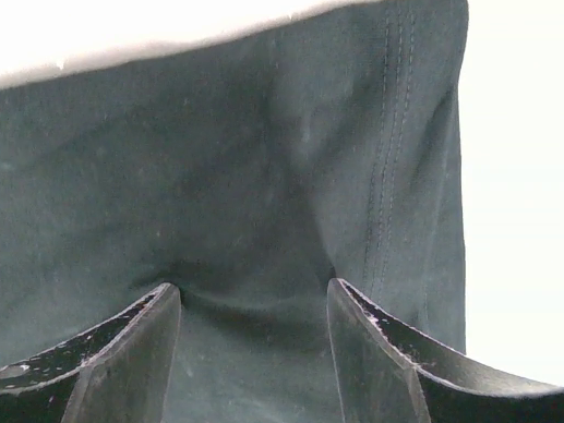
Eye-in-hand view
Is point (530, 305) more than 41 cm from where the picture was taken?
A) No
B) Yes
A)
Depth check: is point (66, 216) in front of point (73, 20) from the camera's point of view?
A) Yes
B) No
B)
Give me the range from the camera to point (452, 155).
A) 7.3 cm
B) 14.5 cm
B)
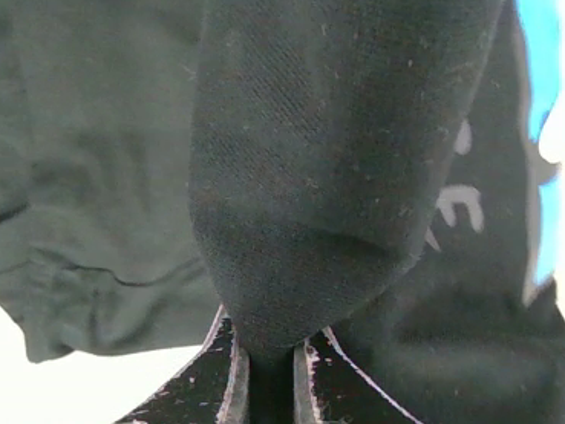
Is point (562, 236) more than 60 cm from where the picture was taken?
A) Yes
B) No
B)
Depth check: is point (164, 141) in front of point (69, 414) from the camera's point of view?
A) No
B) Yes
B)
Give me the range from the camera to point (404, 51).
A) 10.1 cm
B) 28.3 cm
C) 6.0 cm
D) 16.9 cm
A)
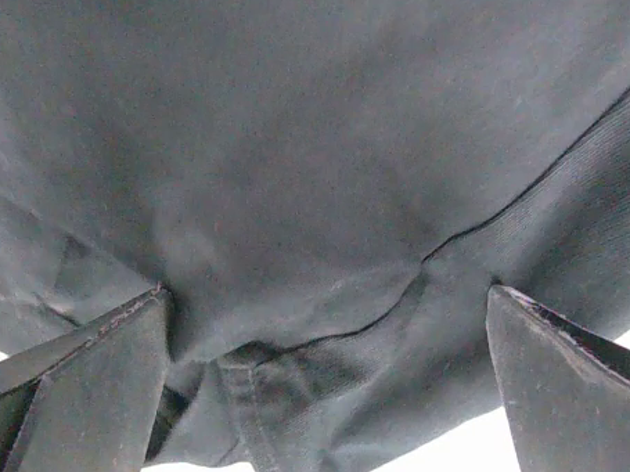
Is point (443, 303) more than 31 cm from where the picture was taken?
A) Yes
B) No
B)
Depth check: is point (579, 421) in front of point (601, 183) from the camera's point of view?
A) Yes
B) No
A)
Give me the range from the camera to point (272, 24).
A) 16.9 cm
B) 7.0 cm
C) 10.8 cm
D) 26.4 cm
C)
